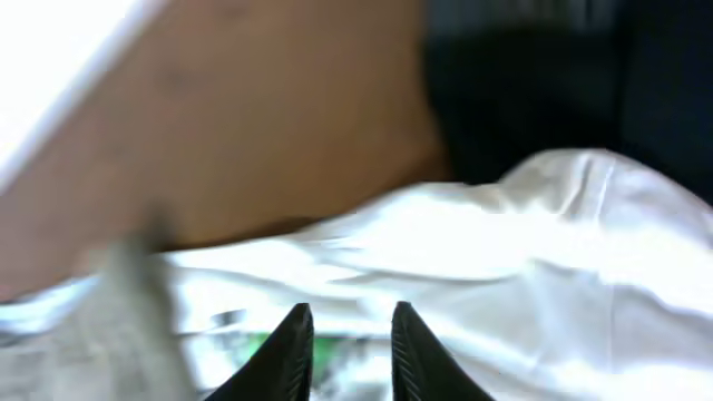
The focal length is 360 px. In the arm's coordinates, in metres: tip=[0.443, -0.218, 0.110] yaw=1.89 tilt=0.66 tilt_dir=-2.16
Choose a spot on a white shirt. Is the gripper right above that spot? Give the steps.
White shirt: at (535, 245)
Going straight down, the gripper lands at: (446, 277)
Offset right in the image: about 0.045 m
Offset up in the image: about 0.019 m
Image right, in the arm's axes = (cos(yaw), sin(yaw)) = (cos(1.89), sin(1.89)) = (-0.314, 0.949)
Image up, in the arm's axes = (-sin(yaw), cos(yaw)) = (-0.949, -0.314)
Move = offset right * image right + offset up * image up = 0.045 * (-0.314, 0.949) + 0.019 * (-0.949, -0.314) = (-0.032, 0.037) m
Goal = tip + move = (0.443, -0.218) + (-0.032, 0.037) = (0.411, -0.181) m
Distance to move = sqrt((-0.032)^2 + 0.037^2) = 0.049 m
Lined up (within 0.02 m)? 0.049 >= 0.02, so no
